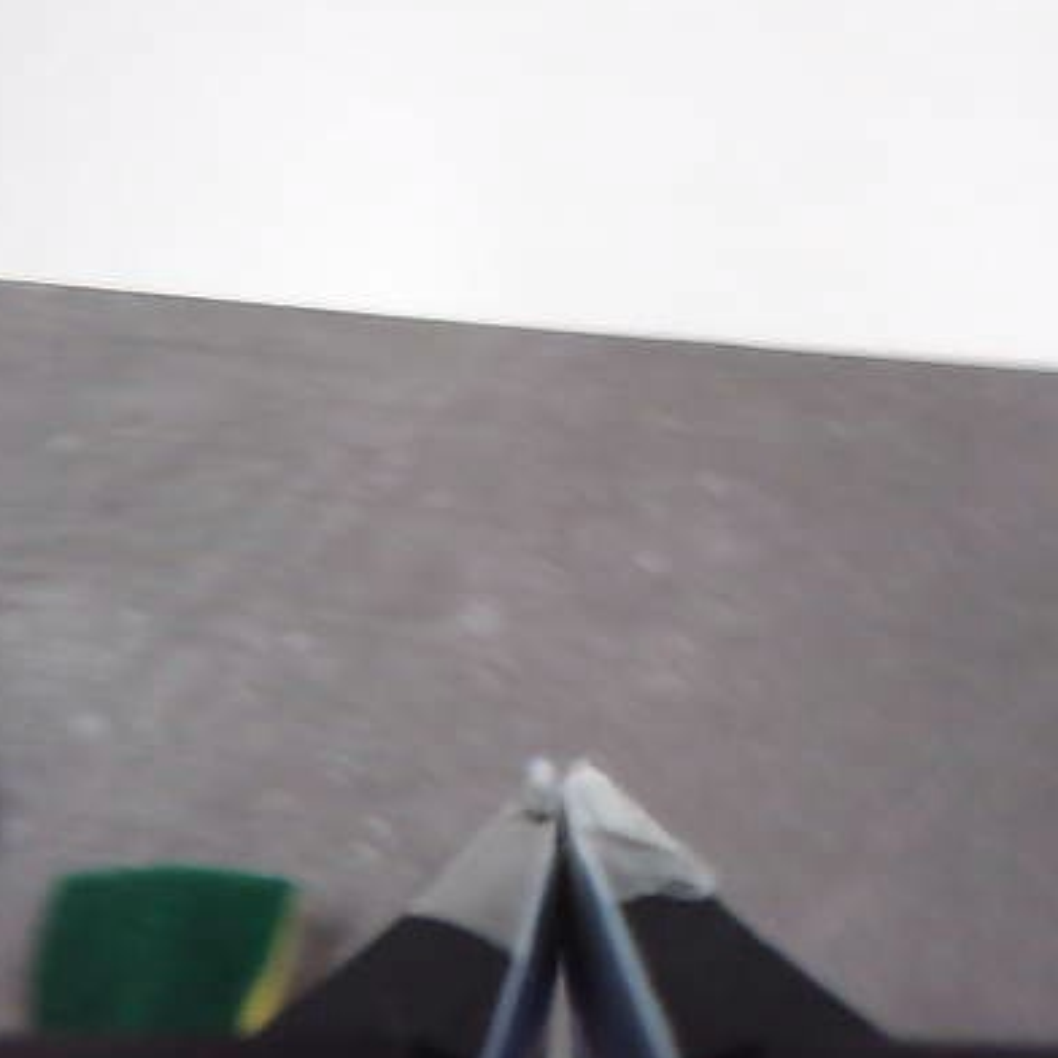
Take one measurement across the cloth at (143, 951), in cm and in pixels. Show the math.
Real size ≈ 6.9 cm
Endpoints: (33, 951), (298, 951)
Size in pixels = 298 - 33 = 265 px
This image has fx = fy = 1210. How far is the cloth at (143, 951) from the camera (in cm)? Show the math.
Depth = focal length × real size / size in pixels = 1210 × 6.9 / 265 = 31.5 cm
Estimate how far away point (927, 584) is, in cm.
53.4
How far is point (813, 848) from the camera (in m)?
0.398
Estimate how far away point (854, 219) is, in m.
0.723
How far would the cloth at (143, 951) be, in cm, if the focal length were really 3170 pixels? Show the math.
Depth = focal length × real size / size in pixels = 3170 × 6.9 / 265 = 82.5 cm
